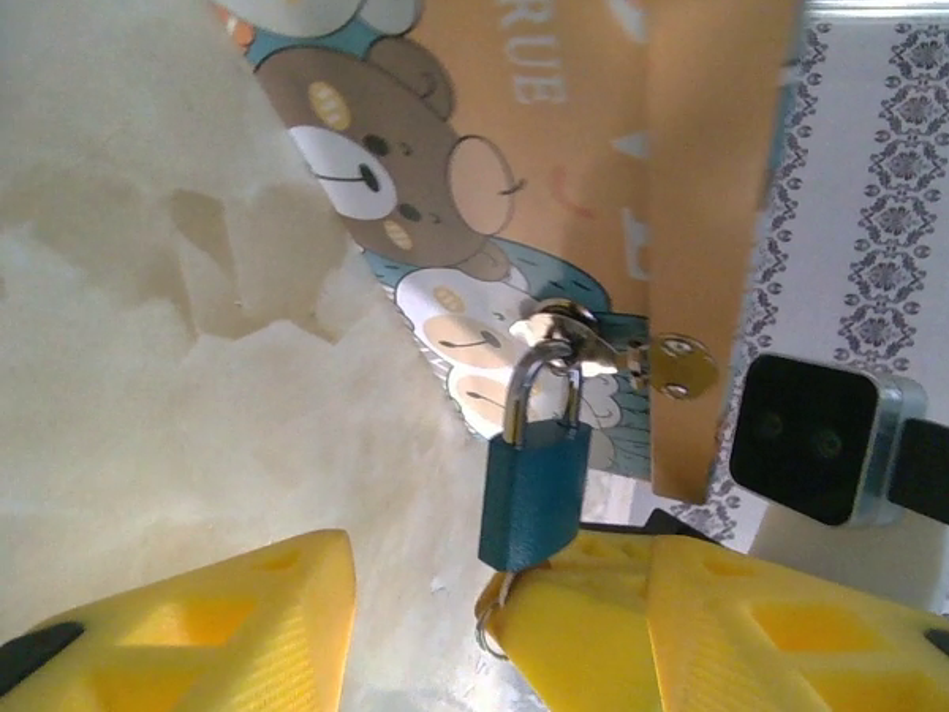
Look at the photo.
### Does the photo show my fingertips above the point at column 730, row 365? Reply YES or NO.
NO

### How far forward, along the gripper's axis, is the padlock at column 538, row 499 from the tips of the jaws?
Approximately 2 centimeters

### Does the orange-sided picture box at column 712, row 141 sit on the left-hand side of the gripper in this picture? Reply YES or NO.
NO

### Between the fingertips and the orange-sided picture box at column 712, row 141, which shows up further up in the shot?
The orange-sided picture box at column 712, row 141

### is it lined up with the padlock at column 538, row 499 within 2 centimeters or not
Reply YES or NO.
YES

